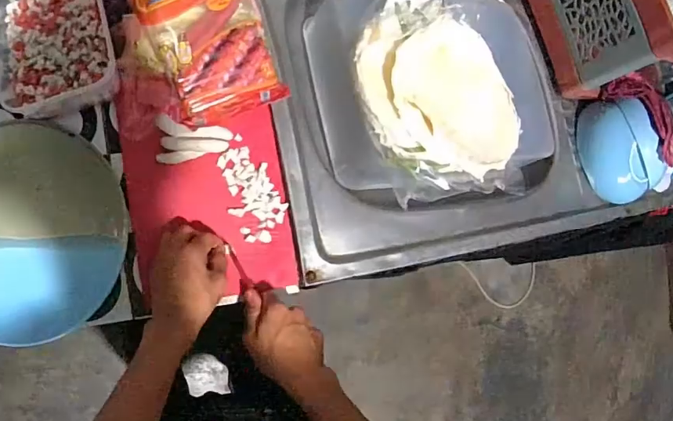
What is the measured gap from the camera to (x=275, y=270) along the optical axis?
0.563 meters

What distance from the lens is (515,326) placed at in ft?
5.445

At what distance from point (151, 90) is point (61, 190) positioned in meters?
0.158

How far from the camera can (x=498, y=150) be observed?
0.624 meters

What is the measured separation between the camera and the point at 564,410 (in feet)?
5.485

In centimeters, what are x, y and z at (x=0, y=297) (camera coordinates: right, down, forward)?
(-36.6, 9.4, 43.2)

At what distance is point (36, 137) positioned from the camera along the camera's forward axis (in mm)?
456

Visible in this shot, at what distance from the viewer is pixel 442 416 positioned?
147.9cm

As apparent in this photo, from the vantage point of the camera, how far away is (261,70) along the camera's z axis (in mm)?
551

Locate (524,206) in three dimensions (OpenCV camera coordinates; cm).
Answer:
(29.9, -1.2, 71.3)

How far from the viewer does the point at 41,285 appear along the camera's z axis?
44.8 cm

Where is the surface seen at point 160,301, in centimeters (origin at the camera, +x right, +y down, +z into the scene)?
(-16.9, 8.9, 44.0)

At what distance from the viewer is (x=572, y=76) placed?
28.65 inches

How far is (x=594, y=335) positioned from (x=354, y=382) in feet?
3.927

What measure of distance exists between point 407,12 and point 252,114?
0.253 metres
